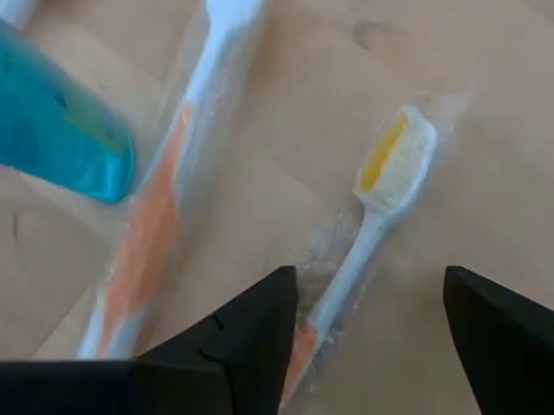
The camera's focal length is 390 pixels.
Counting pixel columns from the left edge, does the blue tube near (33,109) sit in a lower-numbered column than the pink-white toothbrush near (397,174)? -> yes
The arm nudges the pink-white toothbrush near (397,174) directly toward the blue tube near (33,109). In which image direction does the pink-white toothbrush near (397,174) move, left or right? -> left
